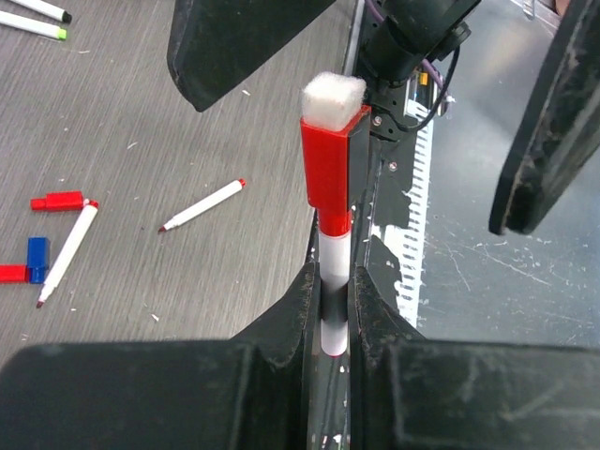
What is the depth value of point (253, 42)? around 9.8 cm
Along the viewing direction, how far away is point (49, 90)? around 35.6 cm
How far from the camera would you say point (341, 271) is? around 12.0 cm
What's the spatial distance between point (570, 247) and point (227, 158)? around 47.0 cm
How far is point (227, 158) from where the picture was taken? around 39.3 cm
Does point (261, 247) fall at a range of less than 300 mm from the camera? no
